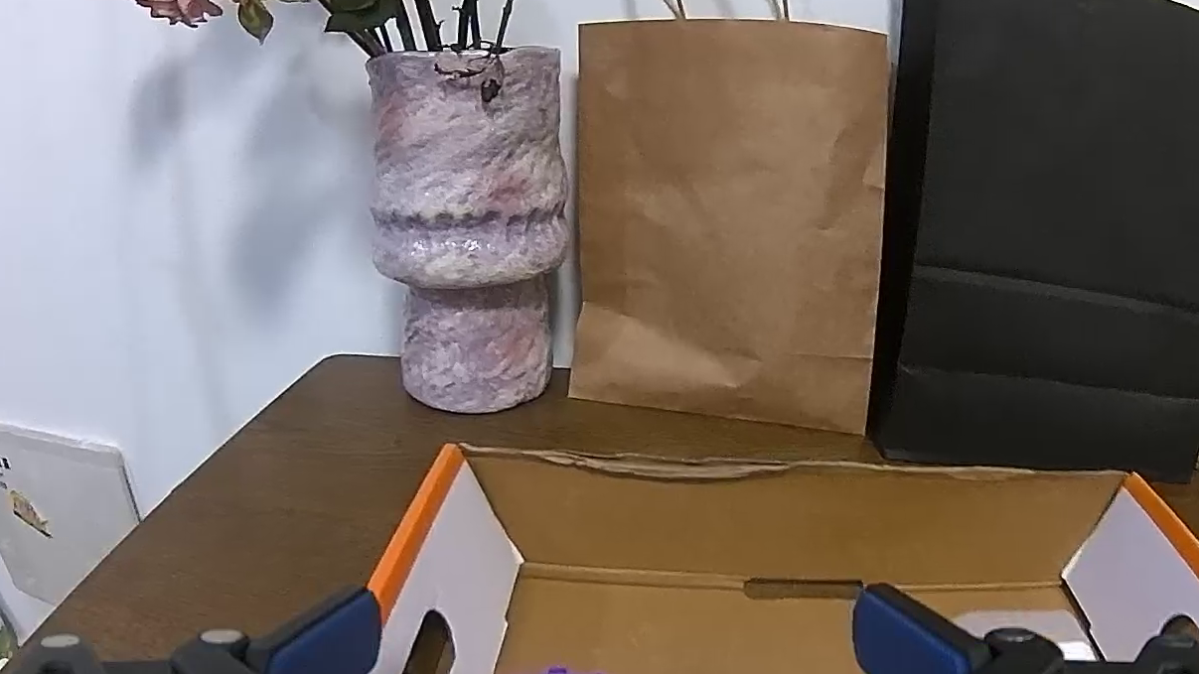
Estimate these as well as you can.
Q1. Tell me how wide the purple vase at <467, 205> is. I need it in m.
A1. 0.128

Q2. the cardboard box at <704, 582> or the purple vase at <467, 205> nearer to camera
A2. cardboard box

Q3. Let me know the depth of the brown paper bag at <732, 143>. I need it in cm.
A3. 45.9

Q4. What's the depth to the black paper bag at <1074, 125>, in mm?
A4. 369

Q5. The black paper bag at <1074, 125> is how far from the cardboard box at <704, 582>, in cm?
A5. 35.1

